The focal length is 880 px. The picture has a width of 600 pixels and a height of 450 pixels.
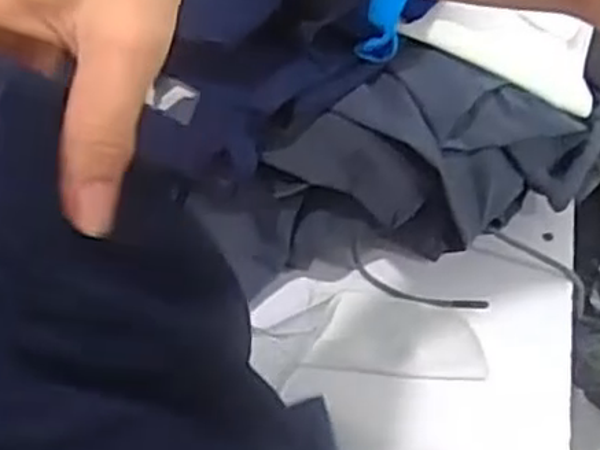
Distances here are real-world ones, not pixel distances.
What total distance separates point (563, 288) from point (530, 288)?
0.024 m

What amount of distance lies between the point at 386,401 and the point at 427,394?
0.097 feet

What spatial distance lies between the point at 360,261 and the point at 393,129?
14.3 centimetres

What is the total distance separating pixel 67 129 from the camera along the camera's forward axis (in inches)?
10.18

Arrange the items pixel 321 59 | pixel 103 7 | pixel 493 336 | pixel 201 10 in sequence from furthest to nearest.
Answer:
1. pixel 493 336
2. pixel 321 59
3. pixel 201 10
4. pixel 103 7

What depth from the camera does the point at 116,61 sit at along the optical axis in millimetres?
254

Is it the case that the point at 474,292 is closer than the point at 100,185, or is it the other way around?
the point at 100,185

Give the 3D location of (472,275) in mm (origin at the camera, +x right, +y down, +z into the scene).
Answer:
(133, 38, 666)

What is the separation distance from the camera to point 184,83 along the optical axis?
571 millimetres

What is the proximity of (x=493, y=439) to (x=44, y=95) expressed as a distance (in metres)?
0.434

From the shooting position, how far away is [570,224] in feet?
2.217

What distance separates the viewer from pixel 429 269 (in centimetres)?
67.6

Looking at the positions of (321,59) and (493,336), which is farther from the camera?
(493,336)

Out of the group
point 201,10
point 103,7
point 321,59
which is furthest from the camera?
point 321,59

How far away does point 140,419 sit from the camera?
0.870 ft

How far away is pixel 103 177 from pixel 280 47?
324 mm

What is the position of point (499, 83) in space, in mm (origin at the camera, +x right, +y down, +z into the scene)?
(139, -99, 608)

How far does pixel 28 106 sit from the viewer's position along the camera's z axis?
24.4cm

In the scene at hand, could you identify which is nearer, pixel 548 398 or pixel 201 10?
pixel 201 10

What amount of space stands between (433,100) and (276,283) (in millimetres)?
184

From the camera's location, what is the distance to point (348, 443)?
0.595 meters

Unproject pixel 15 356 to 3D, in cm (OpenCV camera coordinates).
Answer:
(-7.2, 3.3, 22.8)

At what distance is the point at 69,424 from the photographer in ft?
0.780
